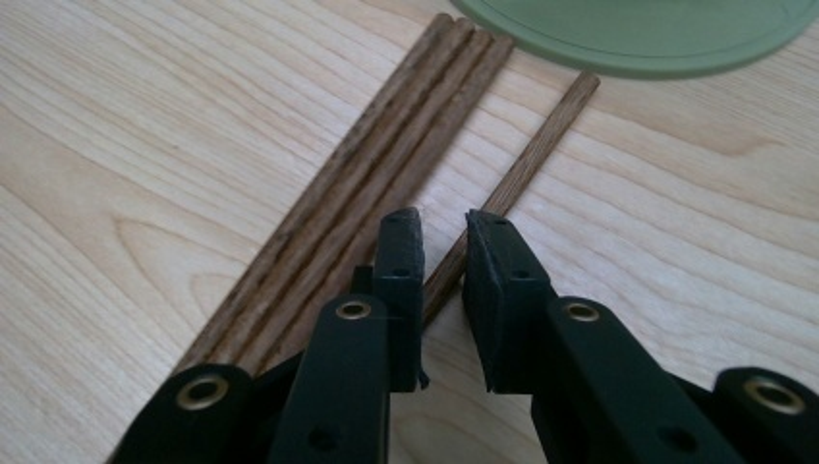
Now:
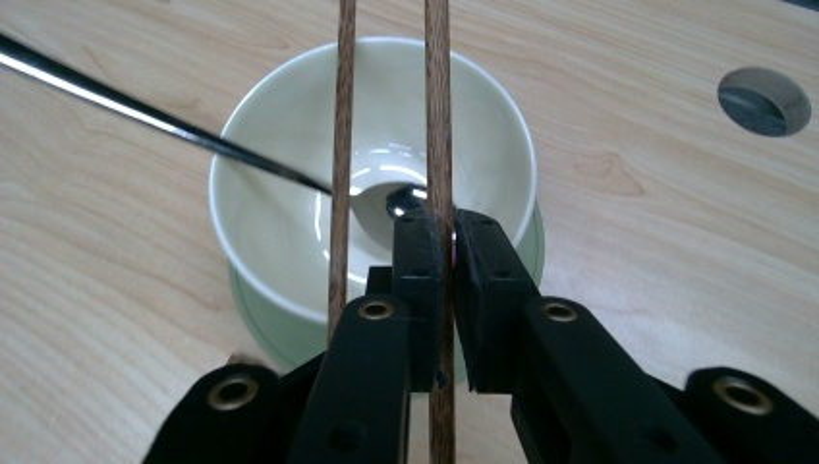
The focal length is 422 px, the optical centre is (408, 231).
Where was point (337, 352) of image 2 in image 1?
on the gripper
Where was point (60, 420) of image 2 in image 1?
[203, 80]
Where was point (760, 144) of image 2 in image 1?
out of view
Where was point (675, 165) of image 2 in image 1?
out of view
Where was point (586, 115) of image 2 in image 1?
out of view
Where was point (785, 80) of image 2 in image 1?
out of view
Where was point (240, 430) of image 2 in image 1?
on the gripper
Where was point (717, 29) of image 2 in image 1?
out of view
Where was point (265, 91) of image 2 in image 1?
out of view
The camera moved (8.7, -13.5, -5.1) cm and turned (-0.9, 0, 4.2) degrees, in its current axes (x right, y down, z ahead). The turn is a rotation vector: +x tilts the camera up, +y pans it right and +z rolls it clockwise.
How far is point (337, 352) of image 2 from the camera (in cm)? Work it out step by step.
Same point in image 1: it moves with the camera, so can't triangulate
Depth ≈ 6.3 cm
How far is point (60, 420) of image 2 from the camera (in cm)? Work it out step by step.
Same point in image 1: (203, 80)
Lens distortion: small
Corrected for the turn = (203, 80) rotated by (0.9, 0, -4.2) degrees = (191, 88)
Disparity in y = 88 - 420 = -332 px
Pixels from centre = 88 - 231 = -143 px
Depth = (focal length * move down - pixels from centre * move ahead) / disparity = (422 * (-13.5) - (-143) * (-5.1)) / (-332) = (-5697 - 729.3) / (-332) = -6426.3 / (-332) = 19.4 cm
